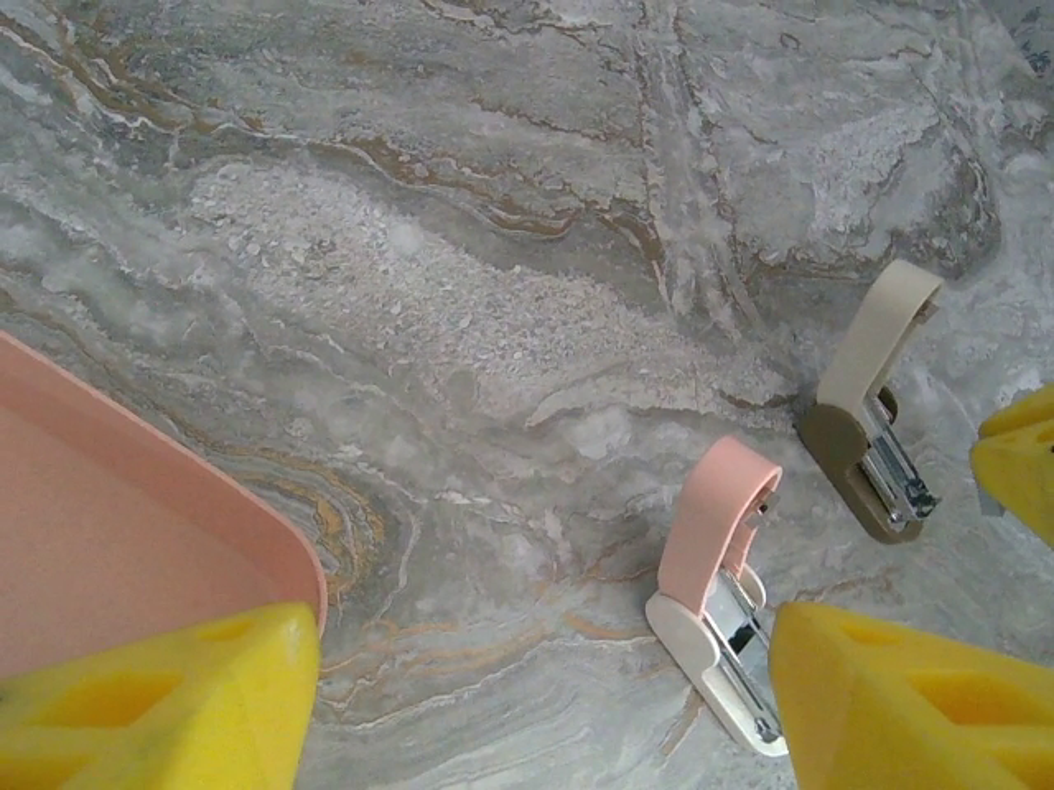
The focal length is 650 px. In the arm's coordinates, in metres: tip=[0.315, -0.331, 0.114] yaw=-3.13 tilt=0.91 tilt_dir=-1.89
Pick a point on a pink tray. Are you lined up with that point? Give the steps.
Pink tray: pixel (116, 527)
Going straight down, the gripper lands at: (409, 653)
Error right in the picture ≈ -0.076 m
Error up in the picture ≈ 0.028 m
Picture right, in the arm's axes = (cos(yaw), sin(yaw)) = (cos(-3.13), sin(-3.13)) = (-1.000, -0.012)
Picture up, in the arm's axes = (-sin(yaw), cos(yaw)) = (0.012, -1.000)
Move = error right · picture right + error up · picture up = -0.076 · (-1.000, -0.012) + 0.028 · (0.012, -1.000) = (0.076, -0.027) m
New position = tip + move = (0.315, -0.331) + (0.076, -0.027) = (0.391, -0.358) m
Distance to move = √(0.076² + (-0.027)²) = 0.081 m
Lined up (within 0.02 m)? 0.081 ≥ 0.02, so no
